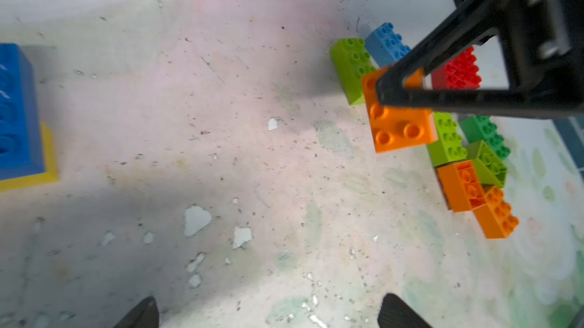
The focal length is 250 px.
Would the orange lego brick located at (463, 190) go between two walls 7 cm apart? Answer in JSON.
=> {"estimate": true}
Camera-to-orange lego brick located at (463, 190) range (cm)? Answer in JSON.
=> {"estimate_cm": 25.7}
